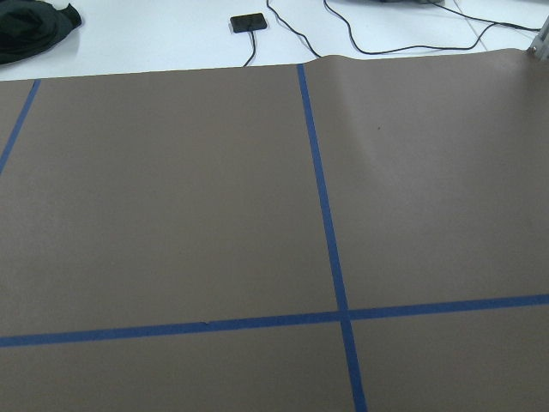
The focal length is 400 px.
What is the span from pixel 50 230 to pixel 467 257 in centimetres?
46.2

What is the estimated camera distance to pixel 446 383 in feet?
1.157

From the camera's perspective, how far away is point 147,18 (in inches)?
35.26

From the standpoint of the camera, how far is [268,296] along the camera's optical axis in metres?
0.403

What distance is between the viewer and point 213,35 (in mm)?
855

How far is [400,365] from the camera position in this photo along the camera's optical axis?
1.189 ft

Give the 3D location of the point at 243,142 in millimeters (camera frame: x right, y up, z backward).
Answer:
(-41, 87, -525)

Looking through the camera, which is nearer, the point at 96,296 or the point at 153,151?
the point at 96,296

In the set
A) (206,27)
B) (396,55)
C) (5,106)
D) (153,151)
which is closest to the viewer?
(153,151)

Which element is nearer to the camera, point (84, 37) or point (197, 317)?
point (197, 317)

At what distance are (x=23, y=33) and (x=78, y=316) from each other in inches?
26.10

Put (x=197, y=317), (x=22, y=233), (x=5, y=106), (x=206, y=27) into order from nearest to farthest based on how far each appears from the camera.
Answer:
1. (x=197, y=317)
2. (x=22, y=233)
3. (x=5, y=106)
4. (x=206, y=27)

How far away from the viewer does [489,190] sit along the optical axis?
473 mm

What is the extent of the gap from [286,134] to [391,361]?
30.6cm

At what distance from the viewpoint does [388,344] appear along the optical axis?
1.225 feet

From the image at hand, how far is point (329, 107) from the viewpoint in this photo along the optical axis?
0.559m

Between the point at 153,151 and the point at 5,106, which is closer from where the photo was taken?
the point at 153,151

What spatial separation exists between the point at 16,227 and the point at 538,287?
22.40 inches

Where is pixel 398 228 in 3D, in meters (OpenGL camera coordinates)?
(0.138, -0.024, -0.445)

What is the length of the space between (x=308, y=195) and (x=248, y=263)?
113mm

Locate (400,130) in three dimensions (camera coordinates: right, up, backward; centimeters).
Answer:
(16.8, 10.4, -53.3)

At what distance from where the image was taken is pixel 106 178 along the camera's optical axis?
49.4 centimetres

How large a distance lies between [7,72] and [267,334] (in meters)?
0.777
